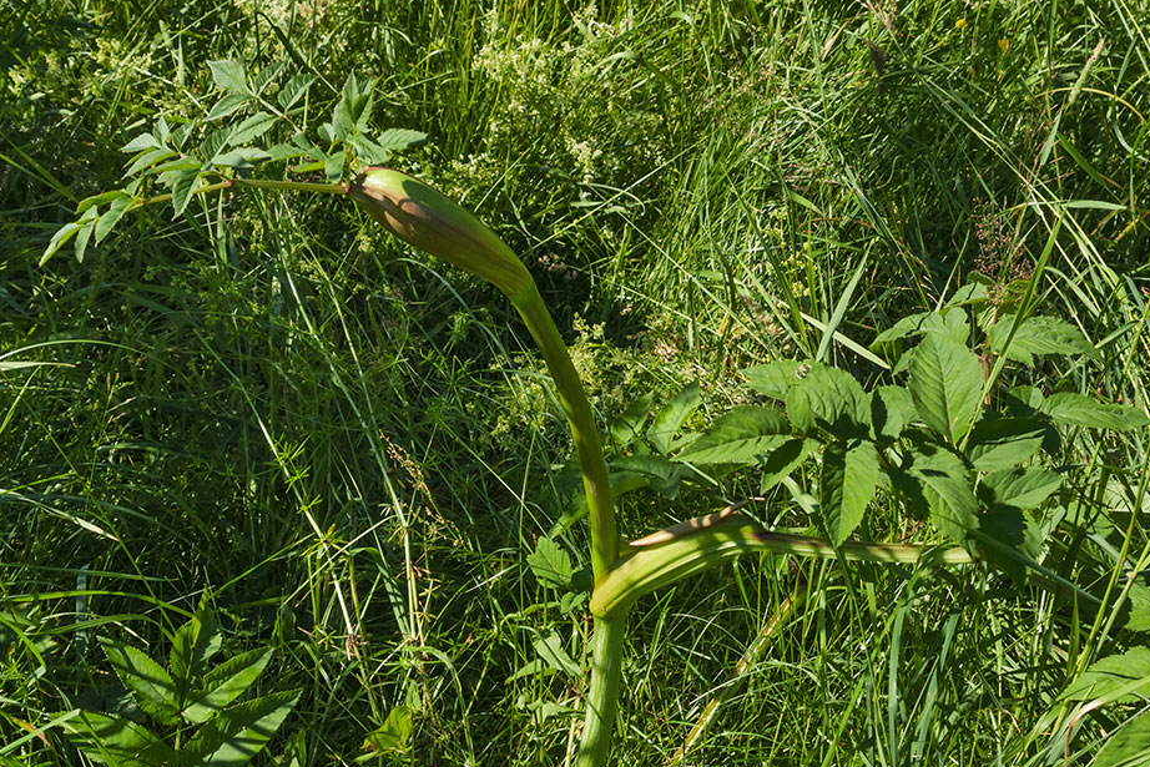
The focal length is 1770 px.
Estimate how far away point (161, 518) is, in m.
1.472
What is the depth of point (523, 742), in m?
1.367
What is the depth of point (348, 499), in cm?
150.2
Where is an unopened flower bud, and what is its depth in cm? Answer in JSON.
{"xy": [438, 227], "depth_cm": 102.1}
